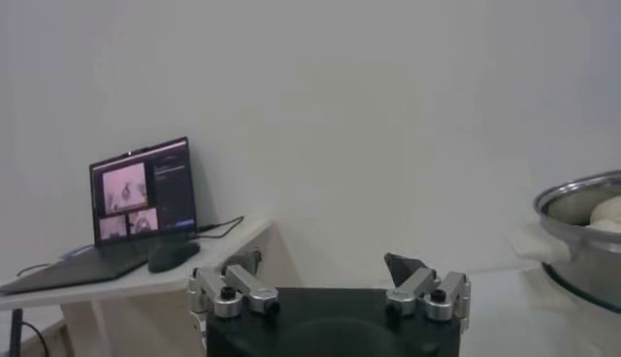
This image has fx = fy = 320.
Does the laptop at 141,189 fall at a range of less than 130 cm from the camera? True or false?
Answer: True.
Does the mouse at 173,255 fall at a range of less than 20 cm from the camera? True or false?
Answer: False.
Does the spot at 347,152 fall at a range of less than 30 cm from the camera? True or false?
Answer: False.
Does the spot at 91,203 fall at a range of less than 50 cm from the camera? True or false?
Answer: False.
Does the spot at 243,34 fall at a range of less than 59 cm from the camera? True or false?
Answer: False.
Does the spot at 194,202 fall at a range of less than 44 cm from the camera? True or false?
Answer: False.
